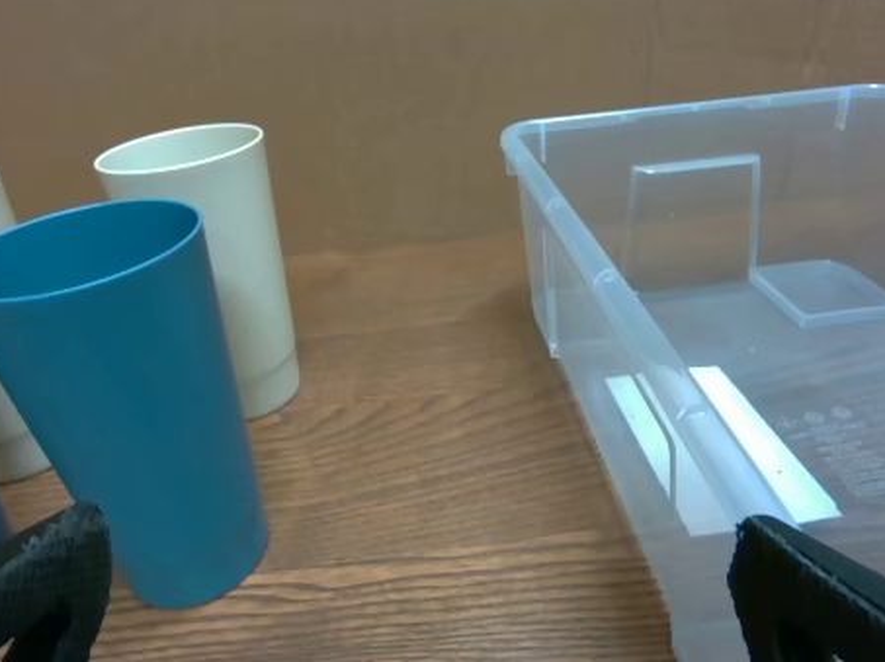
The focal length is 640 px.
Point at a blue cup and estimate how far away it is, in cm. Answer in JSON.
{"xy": [79, 291], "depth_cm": 19.9}
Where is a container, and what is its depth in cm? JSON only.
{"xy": [786, 241], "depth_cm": 46.8}
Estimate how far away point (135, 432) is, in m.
0.231
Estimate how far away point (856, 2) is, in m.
0.538
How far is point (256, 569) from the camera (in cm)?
29.9
